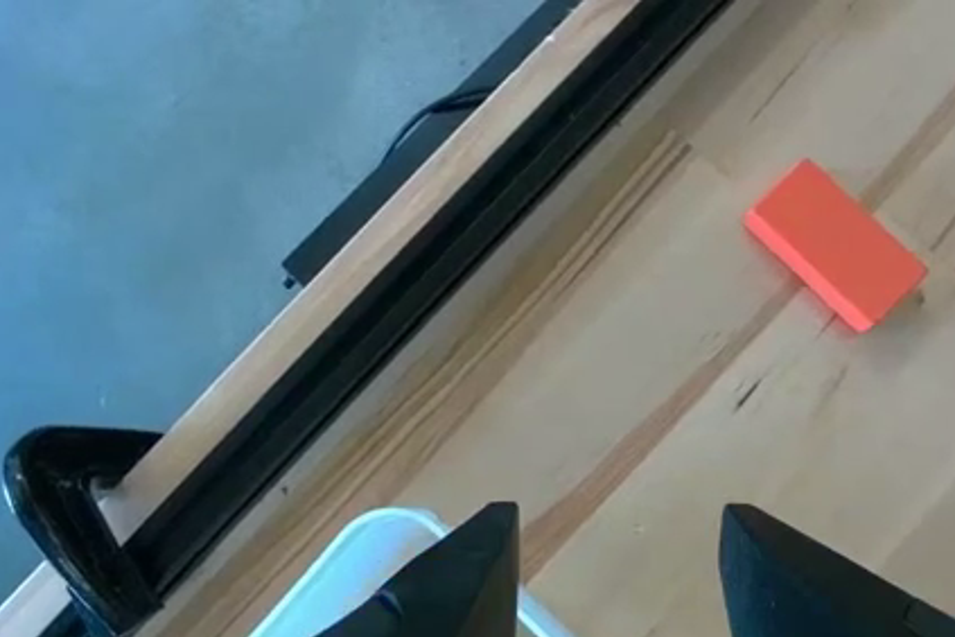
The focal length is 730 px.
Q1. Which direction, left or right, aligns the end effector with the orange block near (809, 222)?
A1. right

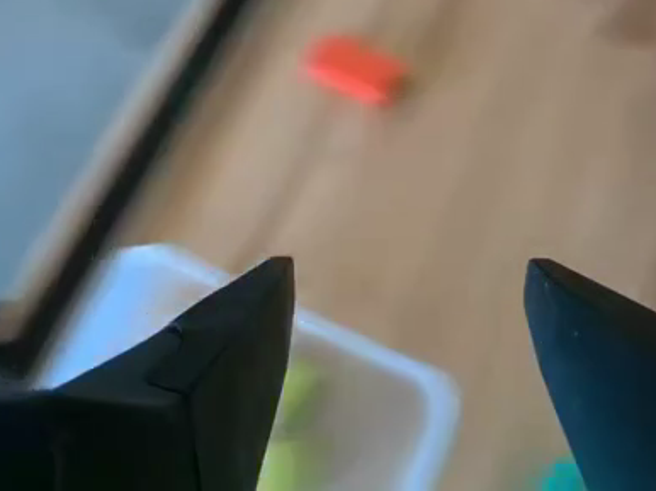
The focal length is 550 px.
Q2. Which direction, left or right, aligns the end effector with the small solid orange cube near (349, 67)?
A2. left

